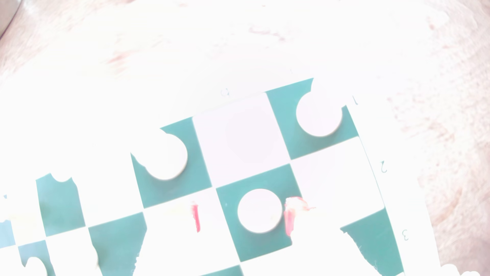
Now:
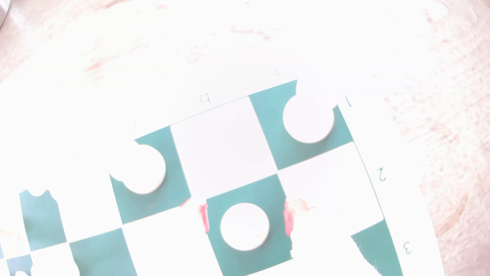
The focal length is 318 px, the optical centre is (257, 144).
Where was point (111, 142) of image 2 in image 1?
[134, 131]
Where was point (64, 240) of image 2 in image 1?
[83, 224]
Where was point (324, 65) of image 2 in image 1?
[334, 66]
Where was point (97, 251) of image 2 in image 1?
[117, 234]
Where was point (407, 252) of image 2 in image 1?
[405, 239]
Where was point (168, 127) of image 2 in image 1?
[190, 118]
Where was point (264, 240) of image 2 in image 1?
[276, 224]
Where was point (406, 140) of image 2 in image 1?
[406, 137]
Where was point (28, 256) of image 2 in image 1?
[43, 242]
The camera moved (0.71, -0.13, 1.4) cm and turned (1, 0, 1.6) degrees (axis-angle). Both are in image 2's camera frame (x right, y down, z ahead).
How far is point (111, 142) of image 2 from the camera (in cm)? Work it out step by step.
Match in image 1: (134, 131)
Lens distortion: too large to triangulate
Estimated depth ≈ 13.9 cm
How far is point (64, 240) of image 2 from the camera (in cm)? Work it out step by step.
Match in image 1: (83, 224)
Lens distortion: too large to triangulate
Estimated depth ≈ 12.6 cm
